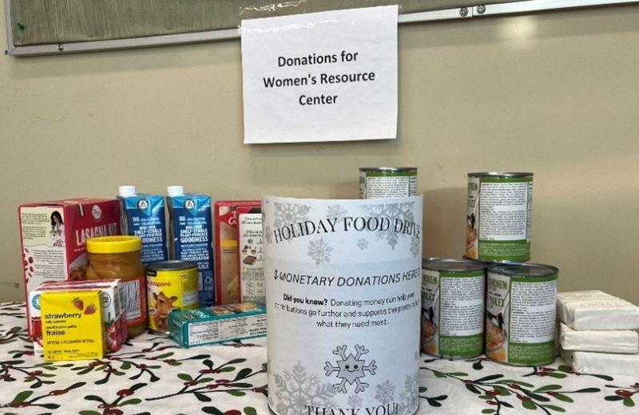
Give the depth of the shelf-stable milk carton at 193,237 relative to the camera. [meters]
1.066 m
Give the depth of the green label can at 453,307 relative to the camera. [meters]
0.910 m
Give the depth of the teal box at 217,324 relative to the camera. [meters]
0.967 m
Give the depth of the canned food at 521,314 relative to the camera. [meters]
0.885 m
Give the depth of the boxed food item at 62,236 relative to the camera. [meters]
0.979 m
